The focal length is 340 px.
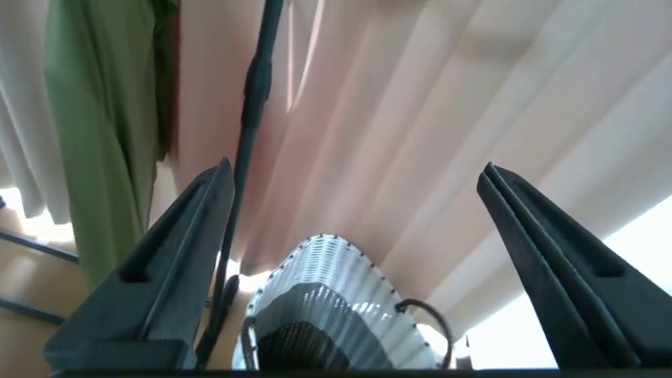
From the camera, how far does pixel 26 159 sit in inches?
33.36

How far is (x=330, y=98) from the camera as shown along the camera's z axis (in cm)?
64.0

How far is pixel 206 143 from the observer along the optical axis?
728 millimetres

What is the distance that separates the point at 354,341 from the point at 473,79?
0.620 metres

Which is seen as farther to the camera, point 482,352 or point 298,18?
point 482,352

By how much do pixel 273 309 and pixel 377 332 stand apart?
0.798 ft

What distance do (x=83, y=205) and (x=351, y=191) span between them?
0.548 m

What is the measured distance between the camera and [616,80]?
56.9 cm

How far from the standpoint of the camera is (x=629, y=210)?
0.707 metres

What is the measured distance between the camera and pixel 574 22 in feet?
1.681

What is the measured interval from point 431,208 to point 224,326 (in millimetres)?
704

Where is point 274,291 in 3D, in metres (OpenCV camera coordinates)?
(-0.124, 0.215, 0.718)

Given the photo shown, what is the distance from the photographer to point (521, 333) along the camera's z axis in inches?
36.40

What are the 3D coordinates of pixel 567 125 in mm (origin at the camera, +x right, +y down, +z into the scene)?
(436, -118, 635)

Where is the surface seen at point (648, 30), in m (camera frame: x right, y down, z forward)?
(0.473, -0.238, 0.513)

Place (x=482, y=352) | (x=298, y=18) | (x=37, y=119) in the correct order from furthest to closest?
(x=482, y=352) → (x=37, y=119) → (x=298, y=18)

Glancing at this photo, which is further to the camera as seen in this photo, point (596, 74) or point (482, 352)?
point (482, 352)

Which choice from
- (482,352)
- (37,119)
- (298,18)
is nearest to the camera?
(298,18)

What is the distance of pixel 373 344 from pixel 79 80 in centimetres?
70.5

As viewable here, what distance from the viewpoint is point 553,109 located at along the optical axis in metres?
0.615

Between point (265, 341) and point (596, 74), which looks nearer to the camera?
point (596, 74)

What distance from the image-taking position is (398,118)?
653 millimetres

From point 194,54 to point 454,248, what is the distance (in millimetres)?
748
